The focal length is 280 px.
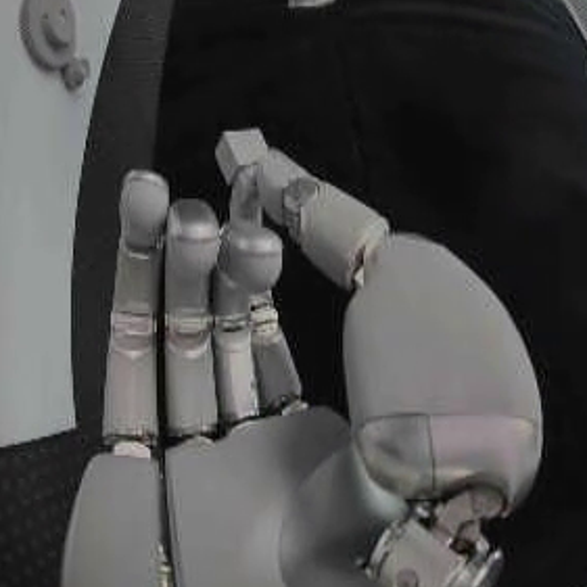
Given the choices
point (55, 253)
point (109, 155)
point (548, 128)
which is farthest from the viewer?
point (548, 128)

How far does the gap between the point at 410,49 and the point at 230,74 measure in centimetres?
52.9

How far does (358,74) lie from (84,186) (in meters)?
0.697

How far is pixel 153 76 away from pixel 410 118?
61.3 centimetres

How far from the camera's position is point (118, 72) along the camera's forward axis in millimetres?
245

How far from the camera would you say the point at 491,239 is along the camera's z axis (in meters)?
0.602

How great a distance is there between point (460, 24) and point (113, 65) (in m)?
1.011

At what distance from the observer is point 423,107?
639 millimetres

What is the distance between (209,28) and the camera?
26.13 inches

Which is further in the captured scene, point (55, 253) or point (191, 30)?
point (191, 30)

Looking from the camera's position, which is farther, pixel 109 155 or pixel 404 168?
pixel 404 168

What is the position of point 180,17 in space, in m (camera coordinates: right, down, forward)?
(-0.368, -0.677, 0.668)

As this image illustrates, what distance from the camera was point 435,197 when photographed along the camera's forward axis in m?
0.622

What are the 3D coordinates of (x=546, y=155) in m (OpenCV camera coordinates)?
(0.792, -0.319, 0.613)

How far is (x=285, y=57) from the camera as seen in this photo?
2.146 ft

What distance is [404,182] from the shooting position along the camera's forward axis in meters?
0.628

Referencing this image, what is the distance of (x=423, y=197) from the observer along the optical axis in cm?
62.4

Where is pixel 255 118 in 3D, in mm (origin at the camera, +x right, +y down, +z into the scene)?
(-98, -349, 646)

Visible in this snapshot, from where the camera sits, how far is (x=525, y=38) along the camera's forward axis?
64.5 cm

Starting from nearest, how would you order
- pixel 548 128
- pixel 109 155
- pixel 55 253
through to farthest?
pixel 55 253 → pixel 109 155 → pixel 548 128

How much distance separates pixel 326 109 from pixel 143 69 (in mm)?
472

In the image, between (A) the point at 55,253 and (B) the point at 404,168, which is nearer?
(A) the point at 55,253

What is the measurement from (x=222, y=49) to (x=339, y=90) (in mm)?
351
